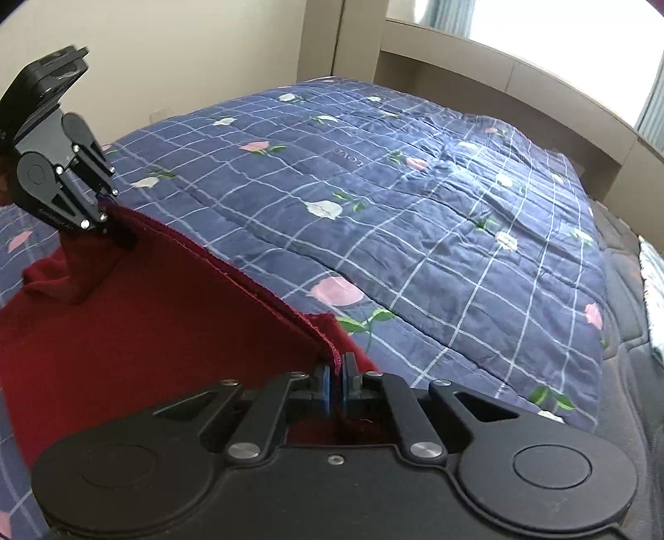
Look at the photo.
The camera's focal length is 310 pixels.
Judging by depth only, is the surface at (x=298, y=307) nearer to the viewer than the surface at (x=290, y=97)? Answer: yes
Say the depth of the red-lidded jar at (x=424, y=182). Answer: not in frame
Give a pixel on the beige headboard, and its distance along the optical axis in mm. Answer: (x=519, y=79), 1003 millimeters
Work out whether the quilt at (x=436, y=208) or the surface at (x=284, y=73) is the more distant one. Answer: the surface at (x=284, y=73)
